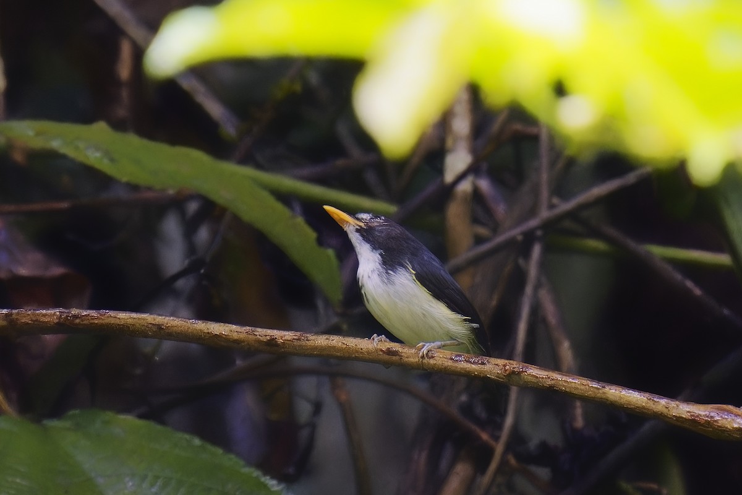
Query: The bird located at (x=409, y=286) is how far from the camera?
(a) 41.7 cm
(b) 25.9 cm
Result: (a)
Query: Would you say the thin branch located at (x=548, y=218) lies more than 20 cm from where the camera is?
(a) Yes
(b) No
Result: (a)
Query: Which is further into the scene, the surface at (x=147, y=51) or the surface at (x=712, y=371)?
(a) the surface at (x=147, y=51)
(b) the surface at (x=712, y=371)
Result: (a)
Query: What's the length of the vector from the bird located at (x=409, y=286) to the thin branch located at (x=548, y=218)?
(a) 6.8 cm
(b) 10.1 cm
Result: (b)
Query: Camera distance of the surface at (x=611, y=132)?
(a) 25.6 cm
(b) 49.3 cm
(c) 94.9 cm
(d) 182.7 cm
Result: (b)
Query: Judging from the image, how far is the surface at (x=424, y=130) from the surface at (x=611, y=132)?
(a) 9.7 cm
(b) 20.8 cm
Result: (a)
